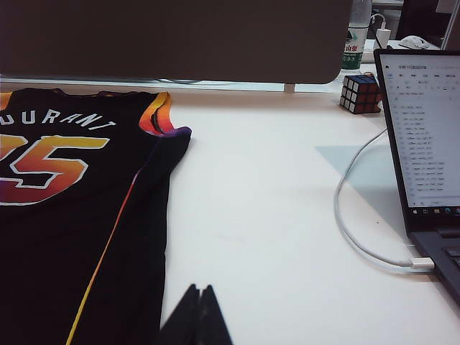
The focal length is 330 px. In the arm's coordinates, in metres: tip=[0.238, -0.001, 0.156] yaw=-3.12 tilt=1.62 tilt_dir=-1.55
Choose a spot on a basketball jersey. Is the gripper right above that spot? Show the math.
Basketball jersey: at (72, 216)
Where the gripper would land: below the picture
Error right in the picture: about -0.155 m
Error up in the picture: about 0.204 m
Picture right, in the arm's axes = (cos(yaw), sin(yaw)) = (cos(-3.12), sin(-3.12)) = (-1.000, -0.022)
Picture up, in the arm's axes = (-sin(yaw), cos(yaw)) = (0.022, -1.000)
Move = error right * picture right + error up * picture up = -0.155 * (-1.000, -0.022) + 0.204 * (0.022, -1.000) = (0.159, -0.201) m
Target = tip + move = (0.238, -0.001) + (0.159, -0.201) = (0.397, -0.202) m
Length of the move = sqrt(0.159^2 + (-0.201)^2) = 0.256 m
Lined up (within 0.02 m)? 0.256 >= 0.02, so no
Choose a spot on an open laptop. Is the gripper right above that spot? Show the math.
Open laptop: at (424, 137)
Where the gripper would land: below the picture
Error right in the picture: about 0.201 m
Error up in the picture: about 0.250 m
Picture right, in the arm's axes = (cos(yaw), sin(yaw)) = (cos(-3.12), sin(-3.12)) = (-1.000, -0.022)
Picture up, in the arm's axes = (-sin(yaw), cos(yaw)) = (0.022, -1.000)
Move = error right * picture right + error up * picture up = 0.201 * (-1.000, -0.022) + 0.250 * (0.022, -1.000) = (-0.196, -0.254) m
Target = tip + move = (0.238, -0.001) + (-0.196, -0.254) = (0.042, -0.255) m
Length of the move = sqrt((-0.196)^2 + (-0.254)^2) = 0.321 m
Lined up (within 0.02 m)? 0.321 >= 0.02, so no
